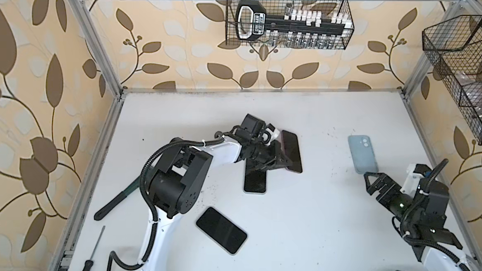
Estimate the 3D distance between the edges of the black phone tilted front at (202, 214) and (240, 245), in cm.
14.2
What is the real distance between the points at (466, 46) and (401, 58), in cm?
25.4
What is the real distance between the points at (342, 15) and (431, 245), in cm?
58.4
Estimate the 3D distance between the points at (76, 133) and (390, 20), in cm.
110.9
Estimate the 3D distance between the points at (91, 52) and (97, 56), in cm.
3.2
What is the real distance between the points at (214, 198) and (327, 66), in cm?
65.1
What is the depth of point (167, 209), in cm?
58.7
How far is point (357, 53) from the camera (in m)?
1.13
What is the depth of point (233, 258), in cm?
83.1
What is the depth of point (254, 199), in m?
0.94
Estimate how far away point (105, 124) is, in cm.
119.0
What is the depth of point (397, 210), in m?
0.74
